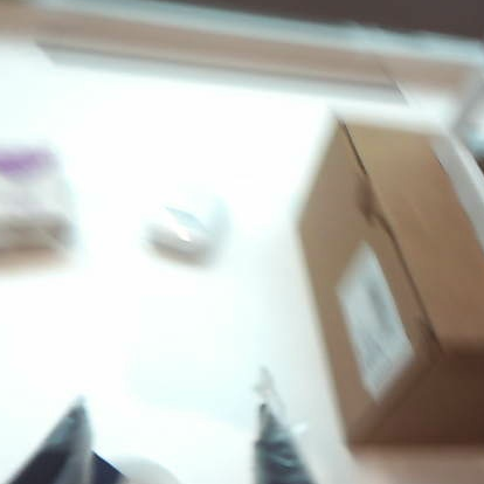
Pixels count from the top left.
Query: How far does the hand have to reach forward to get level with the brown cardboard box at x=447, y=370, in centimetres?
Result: 8.8 cm in the pointing direction.
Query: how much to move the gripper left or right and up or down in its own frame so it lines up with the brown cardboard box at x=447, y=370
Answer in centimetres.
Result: To line the gripper up with the brown cardboard box at x=447, y=370 in its own frame, it should move 9.5 cm to the right and 7.4 cm down.
